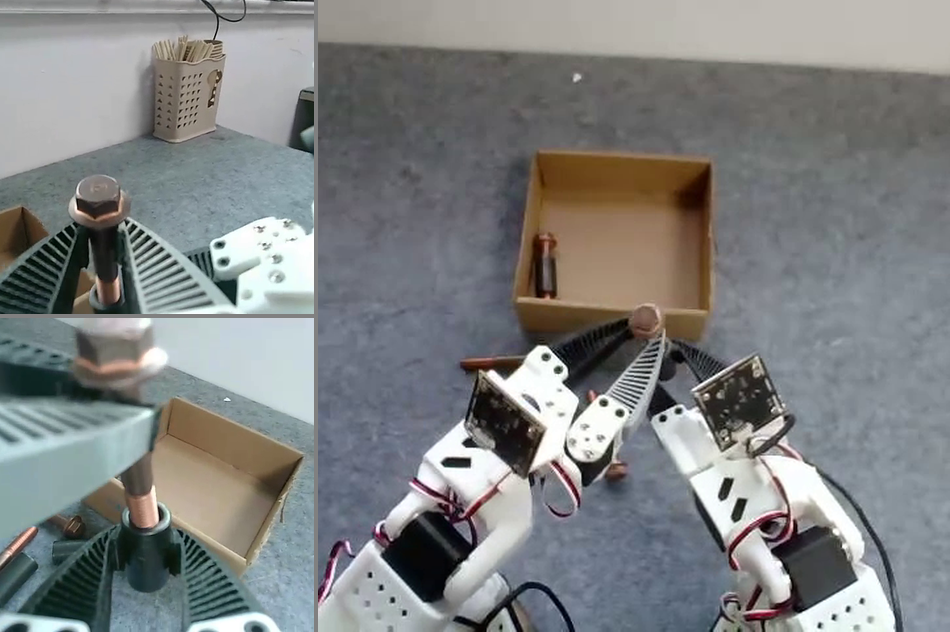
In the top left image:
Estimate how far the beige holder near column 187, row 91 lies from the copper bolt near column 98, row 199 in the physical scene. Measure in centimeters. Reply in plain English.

The distance separating the copper bolt near column 98, row 199 and the beige holder near column 187, row 91 is roughly 55.7 cm.

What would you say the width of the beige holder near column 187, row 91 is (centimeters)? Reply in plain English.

The estimated width of the beige holder near column 187, row 91 is 13.2 cm.

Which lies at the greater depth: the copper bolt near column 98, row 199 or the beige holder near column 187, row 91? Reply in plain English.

Of the copper bolt near column 98, row 199 and the beige holder near column 187, row 91, the one farther from the camera is the beige holder.

